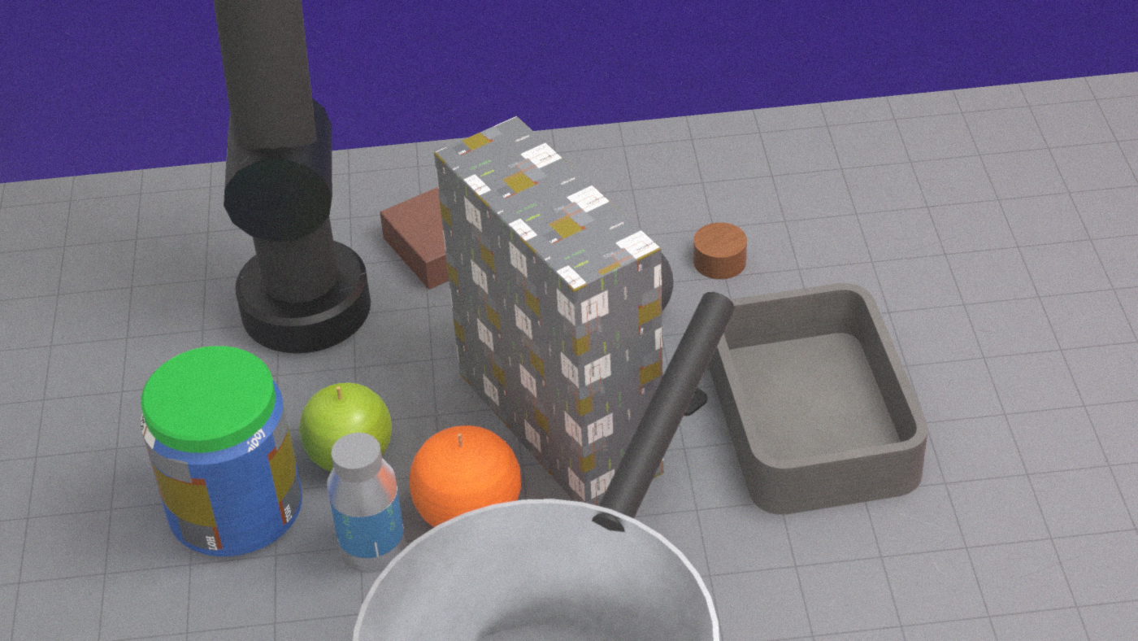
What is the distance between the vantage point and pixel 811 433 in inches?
50.57

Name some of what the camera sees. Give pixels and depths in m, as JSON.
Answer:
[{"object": "tray", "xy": [818, 400], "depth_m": 1.307}, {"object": "jar", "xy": [221, 451], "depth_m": 1.166}]

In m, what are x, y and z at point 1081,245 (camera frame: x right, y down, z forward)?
(0.381, -0.056, 1.414)

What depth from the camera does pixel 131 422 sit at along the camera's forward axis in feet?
4.34

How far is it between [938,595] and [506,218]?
0.36 metres

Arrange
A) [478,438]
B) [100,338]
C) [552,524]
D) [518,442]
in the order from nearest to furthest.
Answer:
1. [552,524]
2. [478,438]
3. [518,442]
4. [100,338]

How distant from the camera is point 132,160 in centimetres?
306.3

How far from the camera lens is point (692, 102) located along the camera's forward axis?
10.204 feet

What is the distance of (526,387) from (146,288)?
34.9 cm

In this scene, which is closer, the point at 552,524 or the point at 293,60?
the point at 552,524

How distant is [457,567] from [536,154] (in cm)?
26.6

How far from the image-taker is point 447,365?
135.1cm

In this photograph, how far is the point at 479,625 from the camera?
3.819 ft

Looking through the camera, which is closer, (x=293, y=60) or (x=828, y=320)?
(x=293, y=60)

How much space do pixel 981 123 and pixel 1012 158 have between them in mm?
49

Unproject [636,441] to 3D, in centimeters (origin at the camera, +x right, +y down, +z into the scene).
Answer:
(4.0, 7.1, 112.4)

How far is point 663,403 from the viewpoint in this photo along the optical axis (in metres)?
1.14

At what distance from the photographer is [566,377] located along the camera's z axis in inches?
46.14
